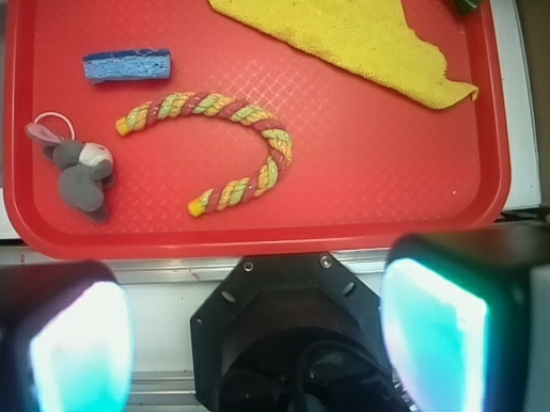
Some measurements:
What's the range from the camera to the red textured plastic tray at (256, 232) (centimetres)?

Roughly 29cm.

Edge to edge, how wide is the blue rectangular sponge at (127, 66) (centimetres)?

Roughly 2cm.

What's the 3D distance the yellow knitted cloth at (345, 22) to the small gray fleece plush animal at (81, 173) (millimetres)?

Roughly 241mm.

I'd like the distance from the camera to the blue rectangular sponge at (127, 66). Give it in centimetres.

Roughly 27cm.

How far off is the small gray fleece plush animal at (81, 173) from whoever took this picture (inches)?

Roughly 10in.

